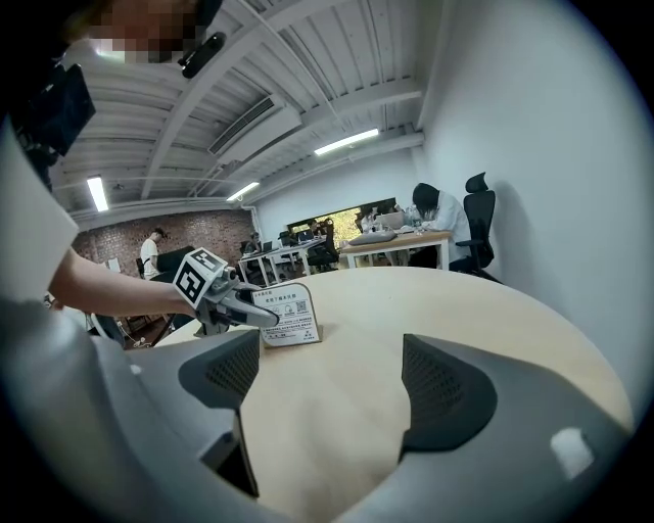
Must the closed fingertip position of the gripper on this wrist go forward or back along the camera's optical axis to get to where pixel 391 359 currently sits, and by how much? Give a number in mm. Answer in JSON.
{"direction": "forward", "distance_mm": 84}

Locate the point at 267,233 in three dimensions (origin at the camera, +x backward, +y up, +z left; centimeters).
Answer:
(-527.9, 96.5, 222.7)

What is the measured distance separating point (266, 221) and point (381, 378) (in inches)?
221.93

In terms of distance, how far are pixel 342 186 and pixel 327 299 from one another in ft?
13.29

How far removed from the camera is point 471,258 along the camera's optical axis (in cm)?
103.6

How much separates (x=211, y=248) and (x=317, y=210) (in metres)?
3.27

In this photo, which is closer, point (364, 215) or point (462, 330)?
point (462, 330)

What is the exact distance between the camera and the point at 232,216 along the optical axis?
4517mm

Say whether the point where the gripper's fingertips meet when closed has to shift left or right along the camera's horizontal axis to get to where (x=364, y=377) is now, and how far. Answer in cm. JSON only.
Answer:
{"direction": "right", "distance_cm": 5.3}

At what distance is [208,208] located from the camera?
11.955 ft

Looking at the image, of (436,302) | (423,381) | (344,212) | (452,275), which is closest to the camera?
(423,381)

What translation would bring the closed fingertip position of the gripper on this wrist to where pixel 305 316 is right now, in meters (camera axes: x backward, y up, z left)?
(-0.170, -0.051, 0.038)

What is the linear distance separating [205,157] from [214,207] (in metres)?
1.93

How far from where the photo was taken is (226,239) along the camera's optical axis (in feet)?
13.99

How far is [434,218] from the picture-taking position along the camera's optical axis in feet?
3.96

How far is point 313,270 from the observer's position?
3.52 m

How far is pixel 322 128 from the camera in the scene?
246.6 cm

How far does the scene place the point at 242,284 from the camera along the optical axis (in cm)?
28.0

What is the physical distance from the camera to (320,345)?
255mm

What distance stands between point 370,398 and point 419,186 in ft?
5.05

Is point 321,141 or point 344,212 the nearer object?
point 321,141

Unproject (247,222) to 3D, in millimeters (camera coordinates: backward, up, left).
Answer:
(-5083, 1366, 2918)

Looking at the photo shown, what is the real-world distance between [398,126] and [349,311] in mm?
4164

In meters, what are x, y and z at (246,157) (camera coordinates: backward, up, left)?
(-2.335, 1.880, 1.514)

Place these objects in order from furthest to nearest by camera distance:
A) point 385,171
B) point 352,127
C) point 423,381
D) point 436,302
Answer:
point 385,171
point 352,127
point 436,302
point 423,381

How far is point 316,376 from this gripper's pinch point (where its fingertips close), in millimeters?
143

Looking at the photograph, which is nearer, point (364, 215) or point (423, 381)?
point (423, 381)
